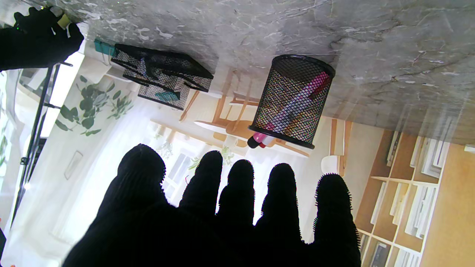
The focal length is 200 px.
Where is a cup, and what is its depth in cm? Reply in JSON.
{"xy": [293, 100], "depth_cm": 25.0}
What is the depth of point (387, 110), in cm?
32.2
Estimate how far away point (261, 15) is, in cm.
18.1
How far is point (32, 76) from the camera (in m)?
1.10
